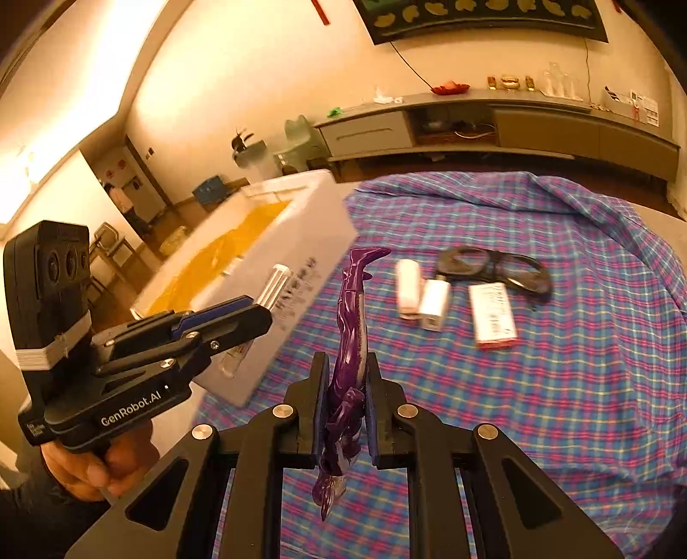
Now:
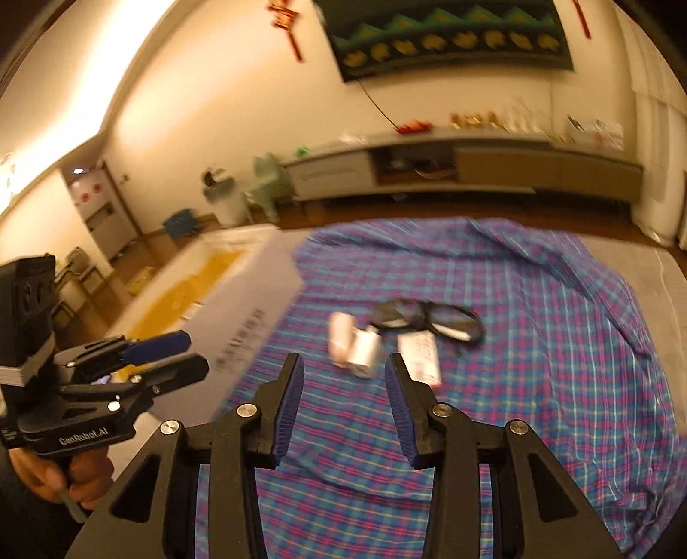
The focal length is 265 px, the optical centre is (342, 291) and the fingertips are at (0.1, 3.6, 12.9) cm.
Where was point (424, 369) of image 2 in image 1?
[500, 321]
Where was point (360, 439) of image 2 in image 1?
[432, 399]
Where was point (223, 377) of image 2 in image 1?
[273, 334]
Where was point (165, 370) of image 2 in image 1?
[224, 322]
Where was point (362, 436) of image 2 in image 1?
[434, 396]
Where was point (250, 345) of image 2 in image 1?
[302, 297]
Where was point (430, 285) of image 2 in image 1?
[493, 238]
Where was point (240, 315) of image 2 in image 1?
[292, 265]
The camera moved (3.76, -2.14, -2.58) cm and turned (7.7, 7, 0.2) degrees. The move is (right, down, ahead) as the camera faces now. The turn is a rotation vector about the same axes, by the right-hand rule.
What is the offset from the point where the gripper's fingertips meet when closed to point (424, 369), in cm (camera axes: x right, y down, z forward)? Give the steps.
In image 1: (500, 321)
Lens distortion: too large to triangulate
Depth by eye ≈ 25.3 cm
Right of the camera ≈ 8.4 cm
Down from the camera ≈ 8.0 cm
Offset = (right, down, depth) − fingertips = (8.4, 8.0, 25.3) − (0.1, 3.6, 12.9) = (8.3, 4.4, 12.4) cm
Between the fingers? no
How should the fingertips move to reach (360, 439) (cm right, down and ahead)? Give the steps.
In image 1: (432, 399)
Lens distortion: too large to triangulate
Depth by eye ≈ 22.9 cm
Right of the camera ≈ 1.7 cm
Down from the camera ≈ 14.4 cm
Offset = (right, down, depth) − fingertips = (1.7, 14.4, 22.9) − (0.1, 3.6, 12.9) = (1.6, 10.8, 10.0) cm
Between the fingers? no
